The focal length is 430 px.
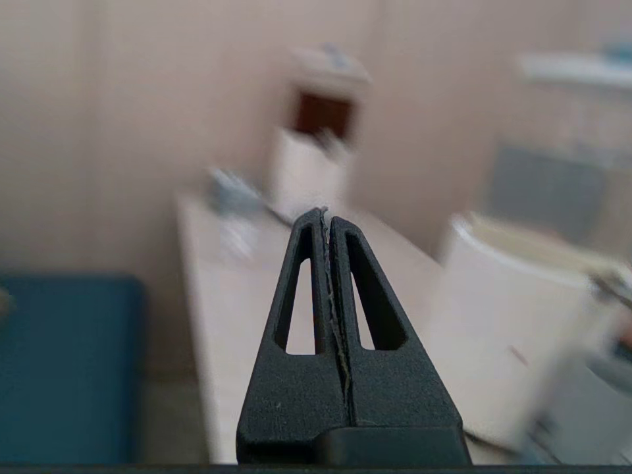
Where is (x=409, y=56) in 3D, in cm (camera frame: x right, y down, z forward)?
(31.4, -61.4, 149.9)

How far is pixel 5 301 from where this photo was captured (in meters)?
1.050

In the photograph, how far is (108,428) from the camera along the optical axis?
2.639 ft

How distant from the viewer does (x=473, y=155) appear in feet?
5.872

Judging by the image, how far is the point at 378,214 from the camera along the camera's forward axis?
1.719 m

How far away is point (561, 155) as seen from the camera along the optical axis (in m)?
0.473

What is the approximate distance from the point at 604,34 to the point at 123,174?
72.31 inches

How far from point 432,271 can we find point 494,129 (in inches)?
36.79

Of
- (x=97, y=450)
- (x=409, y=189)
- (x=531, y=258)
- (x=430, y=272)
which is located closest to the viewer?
(x=531, y=258)

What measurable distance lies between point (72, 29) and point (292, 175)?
2.344 feet

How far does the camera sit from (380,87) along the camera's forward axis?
1510mm

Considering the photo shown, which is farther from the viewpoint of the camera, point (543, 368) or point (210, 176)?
point (210, 176)

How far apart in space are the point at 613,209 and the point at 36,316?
1246mm

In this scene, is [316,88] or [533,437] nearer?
[533,437]

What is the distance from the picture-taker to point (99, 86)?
3.930 feet

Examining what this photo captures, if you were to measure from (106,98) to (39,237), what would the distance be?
1.629ft

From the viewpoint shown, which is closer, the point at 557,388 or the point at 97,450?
the point at 557,388

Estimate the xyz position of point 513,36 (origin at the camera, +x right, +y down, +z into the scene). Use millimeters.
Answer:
(712, -728, 1620)

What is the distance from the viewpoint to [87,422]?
80.6 cm

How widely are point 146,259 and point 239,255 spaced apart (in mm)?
695

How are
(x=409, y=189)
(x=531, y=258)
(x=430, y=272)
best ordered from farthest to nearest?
(x=409, y=189) → (x=430, y=272) → (x=531, y=258)

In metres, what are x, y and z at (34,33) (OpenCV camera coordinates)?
(-0.745, -0.539, 1.087)

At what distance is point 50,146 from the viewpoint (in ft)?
3.982
